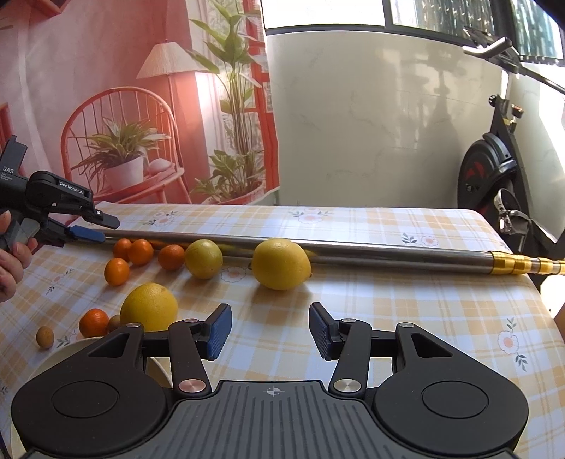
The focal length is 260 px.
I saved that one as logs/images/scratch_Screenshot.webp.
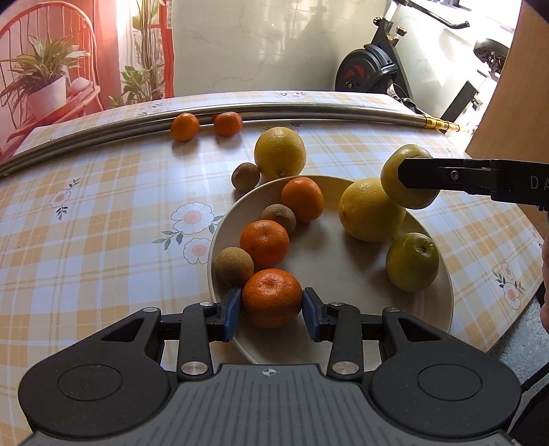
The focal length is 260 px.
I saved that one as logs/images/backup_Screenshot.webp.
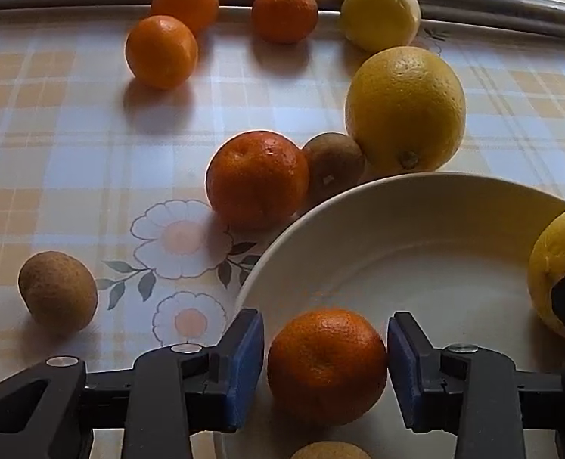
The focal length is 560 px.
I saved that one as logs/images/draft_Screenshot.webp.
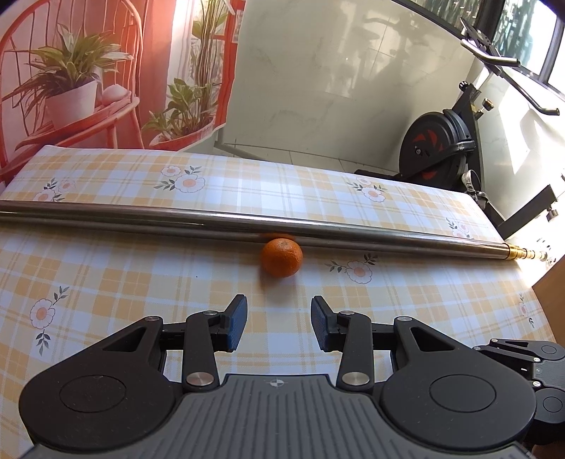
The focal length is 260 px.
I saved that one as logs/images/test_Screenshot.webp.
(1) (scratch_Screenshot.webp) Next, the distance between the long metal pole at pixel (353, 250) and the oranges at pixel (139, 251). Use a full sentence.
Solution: A string stretched from the long metal pole at pixel (353, 250) to the oranges at pixel (139, 251) would measure 11.1 inches.
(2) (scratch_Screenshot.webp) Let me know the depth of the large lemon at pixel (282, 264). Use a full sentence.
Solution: From where the picture was taken, the large lemon at pixel (282, 264) is about 10.3 inches away.
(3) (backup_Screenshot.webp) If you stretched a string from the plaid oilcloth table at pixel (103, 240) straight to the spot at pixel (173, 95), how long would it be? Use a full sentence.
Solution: The distance of the plaid oilcloth table at pixel (103, 240) from the spot at pixel (173, 95) is about 45.7 inches.
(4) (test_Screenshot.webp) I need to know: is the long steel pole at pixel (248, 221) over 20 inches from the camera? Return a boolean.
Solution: false
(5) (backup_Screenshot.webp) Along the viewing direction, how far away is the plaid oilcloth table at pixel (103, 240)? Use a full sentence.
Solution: The image puts the plaid oilcloth table at pixel (103, 240) at a depth of 7.8 inches.
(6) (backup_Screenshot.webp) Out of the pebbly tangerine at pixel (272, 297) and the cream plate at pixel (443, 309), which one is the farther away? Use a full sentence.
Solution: As for the pebbly tangerine at pixel (272, 297) and the cream plate at pixel (443, 309), the farther away is the cream plate.
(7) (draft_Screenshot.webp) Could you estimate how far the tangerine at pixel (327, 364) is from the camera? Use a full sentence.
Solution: The camera sees the tangerine at pixel (327, 364) at a depth of 5.5 inches.
